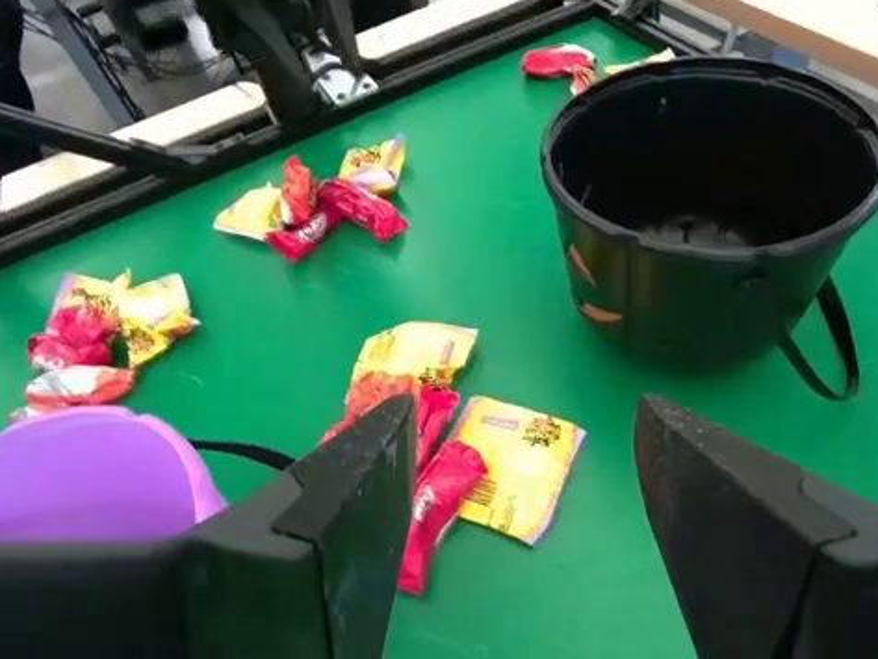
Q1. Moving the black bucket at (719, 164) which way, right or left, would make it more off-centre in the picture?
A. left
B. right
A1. B

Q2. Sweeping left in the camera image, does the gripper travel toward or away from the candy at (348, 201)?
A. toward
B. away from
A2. A

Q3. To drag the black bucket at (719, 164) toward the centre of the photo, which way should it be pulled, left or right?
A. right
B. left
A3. B

